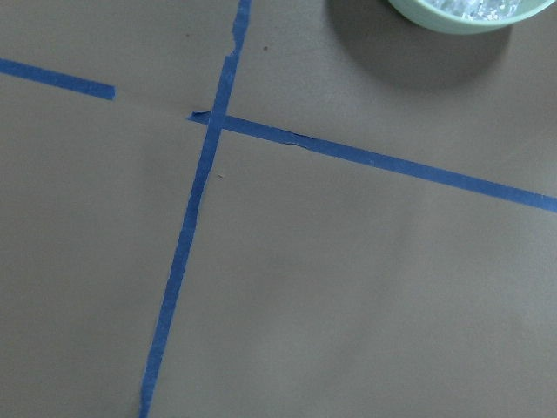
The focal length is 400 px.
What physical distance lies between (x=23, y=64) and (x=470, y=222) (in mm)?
331

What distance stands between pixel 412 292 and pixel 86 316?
0.23 metres

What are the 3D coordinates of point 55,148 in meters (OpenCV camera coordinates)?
(-0.154, -0.041, 0.276)

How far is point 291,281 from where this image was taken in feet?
0.93

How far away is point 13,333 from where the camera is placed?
0.27 meters

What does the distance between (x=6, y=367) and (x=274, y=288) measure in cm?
19.1

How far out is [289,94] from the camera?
0.28 m

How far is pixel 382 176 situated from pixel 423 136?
0.135ft

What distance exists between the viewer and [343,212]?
11.17 inches

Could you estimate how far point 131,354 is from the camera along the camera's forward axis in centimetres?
27.7

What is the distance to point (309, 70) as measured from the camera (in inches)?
11.14

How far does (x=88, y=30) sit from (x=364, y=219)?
0.762 feet

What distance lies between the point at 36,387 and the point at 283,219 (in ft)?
0.67

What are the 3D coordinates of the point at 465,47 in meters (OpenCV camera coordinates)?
(0.133, -0.115, 0.288)

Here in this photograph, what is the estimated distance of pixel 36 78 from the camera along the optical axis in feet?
0.90

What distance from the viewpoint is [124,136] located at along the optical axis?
27.7cm

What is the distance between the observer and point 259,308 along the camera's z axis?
281 millimetres

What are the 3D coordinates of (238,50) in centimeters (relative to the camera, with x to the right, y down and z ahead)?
(-2.9, -10.9, 28.1)
